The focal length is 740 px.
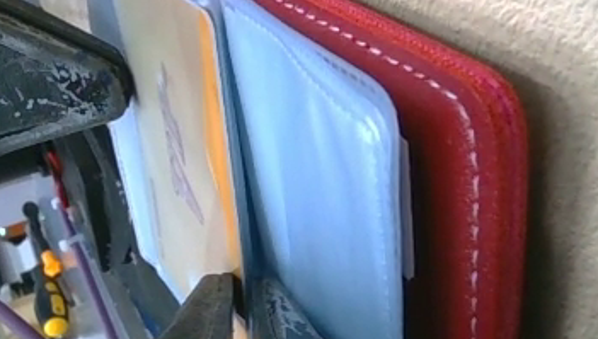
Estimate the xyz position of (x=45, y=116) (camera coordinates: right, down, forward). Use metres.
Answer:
(-0.058, -0.012, 0.164)

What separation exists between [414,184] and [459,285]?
0.012 meters

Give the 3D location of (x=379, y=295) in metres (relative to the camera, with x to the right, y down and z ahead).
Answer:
(0.009, 0.015, 0.088)

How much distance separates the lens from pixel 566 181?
0.071 meters

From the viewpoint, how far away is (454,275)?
80mm

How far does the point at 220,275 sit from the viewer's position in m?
0.139

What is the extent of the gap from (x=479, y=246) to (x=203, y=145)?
7.2 cm

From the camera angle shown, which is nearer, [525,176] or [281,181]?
[525,176]

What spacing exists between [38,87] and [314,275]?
0.087m

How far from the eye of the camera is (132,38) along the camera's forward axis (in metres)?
0.158

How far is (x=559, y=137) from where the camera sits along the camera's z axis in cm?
6.9

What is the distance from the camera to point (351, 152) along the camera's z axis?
0.280 feet

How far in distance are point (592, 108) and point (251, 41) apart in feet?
0.182

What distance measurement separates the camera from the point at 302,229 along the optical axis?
0.107 metres

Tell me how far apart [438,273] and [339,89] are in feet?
0.076

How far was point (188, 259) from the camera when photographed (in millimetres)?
168

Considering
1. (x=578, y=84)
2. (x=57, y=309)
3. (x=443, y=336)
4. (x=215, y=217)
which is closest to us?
(x=578, y=84)

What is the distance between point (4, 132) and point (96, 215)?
175mm

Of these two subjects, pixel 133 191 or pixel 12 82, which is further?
pixel 133 191

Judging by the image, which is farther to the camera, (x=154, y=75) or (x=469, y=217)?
(x=154, y=75)

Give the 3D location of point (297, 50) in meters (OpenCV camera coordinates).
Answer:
(0.000, -0.015, 0.094)

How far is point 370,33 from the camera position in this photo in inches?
3.36

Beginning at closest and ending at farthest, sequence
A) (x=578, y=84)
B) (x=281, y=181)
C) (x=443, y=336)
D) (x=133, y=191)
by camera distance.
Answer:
(x=578, y=84) < (x=443, y=336) < (x=281, y=181) < (x=133, y=191)
